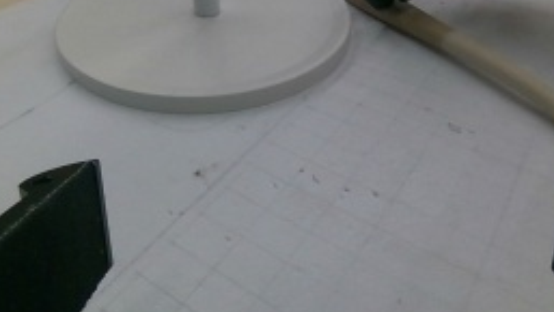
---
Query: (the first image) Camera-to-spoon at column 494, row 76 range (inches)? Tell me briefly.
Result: Roughly 11.8 in from the viewpoint.
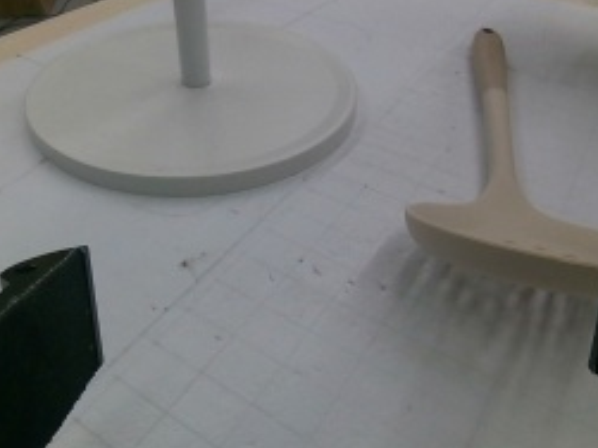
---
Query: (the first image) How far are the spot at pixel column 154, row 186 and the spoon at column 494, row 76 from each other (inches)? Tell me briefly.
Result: Roughly 8.8 in in a straight line.
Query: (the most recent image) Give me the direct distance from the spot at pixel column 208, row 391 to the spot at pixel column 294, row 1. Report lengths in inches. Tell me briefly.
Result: I'd say 16.6 in.
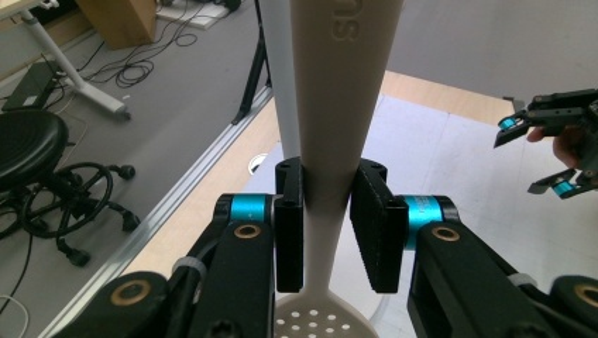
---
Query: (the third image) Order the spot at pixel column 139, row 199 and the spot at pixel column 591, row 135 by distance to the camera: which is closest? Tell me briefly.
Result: The spot at pixel column 591, row 135 is closer.
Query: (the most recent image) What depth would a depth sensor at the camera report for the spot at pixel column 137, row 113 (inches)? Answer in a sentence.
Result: The spot at pixel column 137, row 113 sits about 61.6 in away.
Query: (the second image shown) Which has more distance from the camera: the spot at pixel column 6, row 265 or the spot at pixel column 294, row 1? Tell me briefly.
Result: The spot at pixel column 294, row 1 is more distant.
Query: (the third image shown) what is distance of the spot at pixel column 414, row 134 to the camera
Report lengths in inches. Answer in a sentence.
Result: The camera is 21.2 in from the spot at pixel column 414, row 134.
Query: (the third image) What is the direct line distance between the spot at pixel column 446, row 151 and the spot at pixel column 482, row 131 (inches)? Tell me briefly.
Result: Looks like 3.3 in.
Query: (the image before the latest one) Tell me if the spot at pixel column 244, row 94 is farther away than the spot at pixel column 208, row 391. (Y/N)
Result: Y.
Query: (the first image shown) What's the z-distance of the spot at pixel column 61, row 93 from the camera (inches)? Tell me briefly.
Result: Close to 11.2 in.
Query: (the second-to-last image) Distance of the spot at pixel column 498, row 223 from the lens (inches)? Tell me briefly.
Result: Around 10.1 in.
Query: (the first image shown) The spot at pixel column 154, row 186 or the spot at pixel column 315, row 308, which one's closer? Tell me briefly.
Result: Going with the spot at pixel column 315, row 308.
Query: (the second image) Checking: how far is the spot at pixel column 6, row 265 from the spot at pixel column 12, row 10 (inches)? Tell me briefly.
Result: 85.5 in or so.
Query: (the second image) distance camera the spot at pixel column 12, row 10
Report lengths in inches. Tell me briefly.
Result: Somewhere near 77.8 in.
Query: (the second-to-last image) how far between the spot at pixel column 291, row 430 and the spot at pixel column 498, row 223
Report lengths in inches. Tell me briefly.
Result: It comes to 5.9 in.
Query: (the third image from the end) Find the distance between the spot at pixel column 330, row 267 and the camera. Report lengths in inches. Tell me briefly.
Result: Roughly 7.7 in.
